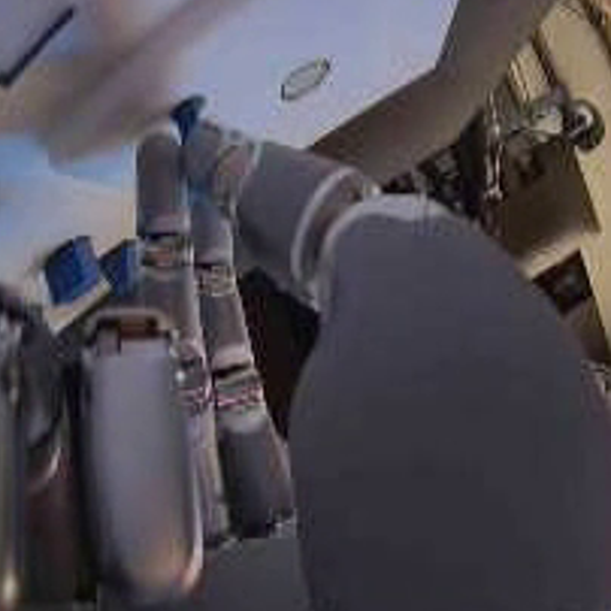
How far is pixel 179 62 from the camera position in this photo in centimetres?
10.5

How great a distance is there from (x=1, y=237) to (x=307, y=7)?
12.7cm

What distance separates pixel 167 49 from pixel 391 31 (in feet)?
0.364

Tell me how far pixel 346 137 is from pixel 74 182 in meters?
0.197

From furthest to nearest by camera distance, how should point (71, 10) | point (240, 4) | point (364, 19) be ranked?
point (364, 19), point (240, 4), point (71, 10)

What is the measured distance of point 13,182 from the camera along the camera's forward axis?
106mm

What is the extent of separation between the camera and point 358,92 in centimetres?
21.1

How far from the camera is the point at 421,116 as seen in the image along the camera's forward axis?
0.351 meters

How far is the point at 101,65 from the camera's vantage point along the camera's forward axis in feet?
0.290

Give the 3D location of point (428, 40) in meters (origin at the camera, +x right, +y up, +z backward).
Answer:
(0.066, 0.115, -0.196)

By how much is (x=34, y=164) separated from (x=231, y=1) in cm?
7.1

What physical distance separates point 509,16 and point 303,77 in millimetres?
170

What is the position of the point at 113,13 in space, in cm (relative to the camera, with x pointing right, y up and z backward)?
(-4.4, 5.3, -7.7)

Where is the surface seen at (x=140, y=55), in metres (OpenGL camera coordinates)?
(-0.043, 0.052, -0.094)

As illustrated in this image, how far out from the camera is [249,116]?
0.160m

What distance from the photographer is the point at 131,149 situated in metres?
0.132

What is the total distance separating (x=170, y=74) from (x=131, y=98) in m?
0.013

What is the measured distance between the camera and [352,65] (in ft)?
0.576

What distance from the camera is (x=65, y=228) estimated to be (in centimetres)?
14.9

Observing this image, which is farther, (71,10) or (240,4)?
(240,4)

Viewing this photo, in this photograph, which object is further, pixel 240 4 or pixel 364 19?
pixel 364 19

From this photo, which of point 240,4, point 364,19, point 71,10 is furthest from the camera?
point 364,19
